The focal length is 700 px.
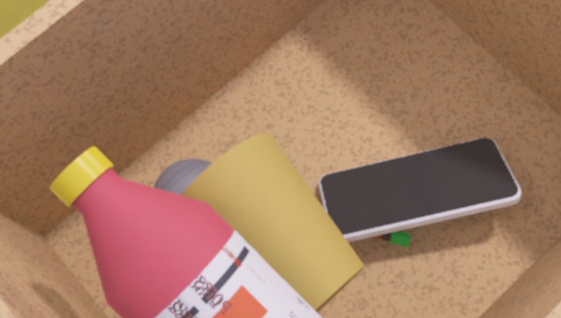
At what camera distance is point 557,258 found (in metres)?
0.448

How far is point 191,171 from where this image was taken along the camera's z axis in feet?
1.545

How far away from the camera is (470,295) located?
53.1 cm

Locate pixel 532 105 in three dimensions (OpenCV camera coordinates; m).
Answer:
(0.207, -0.044, 0.576)

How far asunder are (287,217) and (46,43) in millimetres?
162

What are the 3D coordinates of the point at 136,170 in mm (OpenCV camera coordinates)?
(-119, 9, 573)

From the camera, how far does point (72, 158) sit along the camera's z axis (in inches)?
19.53

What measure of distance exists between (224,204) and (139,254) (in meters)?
0.078

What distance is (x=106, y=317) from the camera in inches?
20.81

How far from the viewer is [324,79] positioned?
59.1 centimetres

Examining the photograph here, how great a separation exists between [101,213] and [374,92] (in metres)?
0.315

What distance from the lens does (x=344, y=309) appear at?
1.744 ft

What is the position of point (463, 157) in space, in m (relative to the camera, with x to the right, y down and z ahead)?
(0.141, -0.001, 0.540)

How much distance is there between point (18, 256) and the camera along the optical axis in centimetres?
42.7

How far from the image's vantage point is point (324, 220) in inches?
15.81
